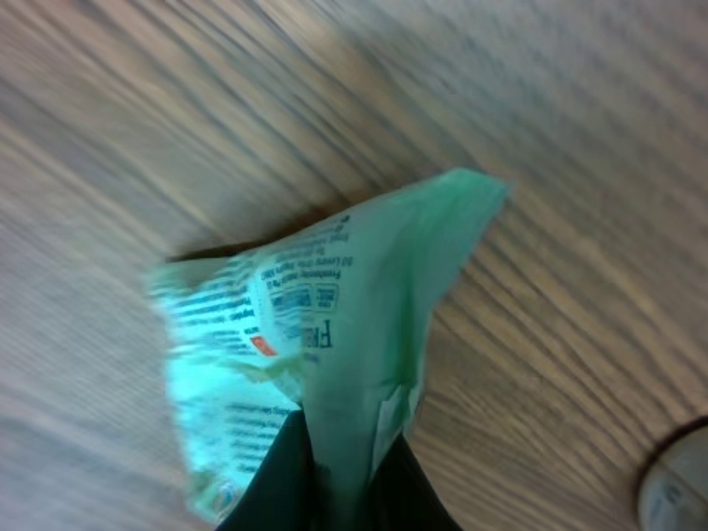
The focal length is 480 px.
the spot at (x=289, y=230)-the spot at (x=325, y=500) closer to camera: the spot at (x=325, y=500)
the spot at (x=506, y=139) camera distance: 143 millimetres
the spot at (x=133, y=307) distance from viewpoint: 164 millimetres
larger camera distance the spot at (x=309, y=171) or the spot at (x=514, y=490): the spot at (x=514, y=490)
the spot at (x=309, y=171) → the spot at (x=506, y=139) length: 60 millimetres
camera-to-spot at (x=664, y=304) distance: 159 millimetres
